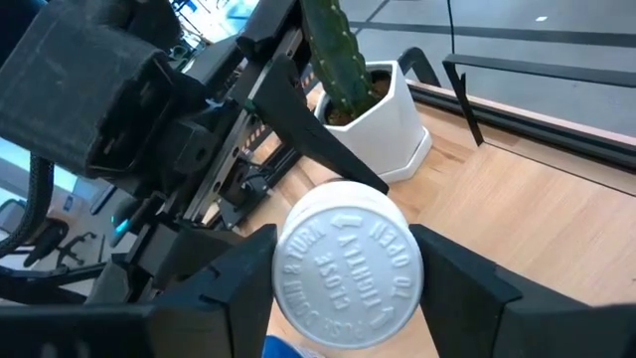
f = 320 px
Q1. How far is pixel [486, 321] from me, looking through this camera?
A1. 6.5 centimeters.

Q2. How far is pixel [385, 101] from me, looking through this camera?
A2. 40.2 centimeters.

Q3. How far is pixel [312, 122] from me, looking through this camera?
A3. 15.6 centimeters.

